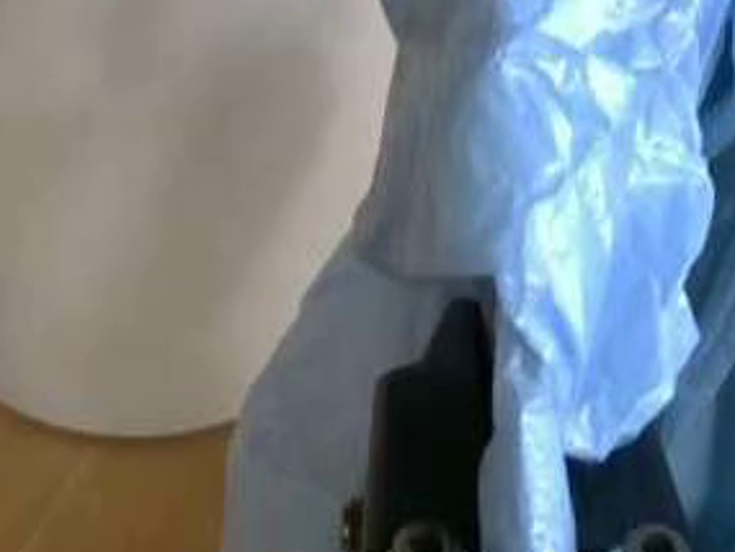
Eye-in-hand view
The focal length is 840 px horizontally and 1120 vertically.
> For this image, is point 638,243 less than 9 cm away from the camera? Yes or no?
no
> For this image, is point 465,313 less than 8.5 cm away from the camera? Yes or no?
no
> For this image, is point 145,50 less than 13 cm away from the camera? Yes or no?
no
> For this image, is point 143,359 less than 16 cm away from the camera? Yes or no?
no
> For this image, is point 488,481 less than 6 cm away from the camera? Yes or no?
no
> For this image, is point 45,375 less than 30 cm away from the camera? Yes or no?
no
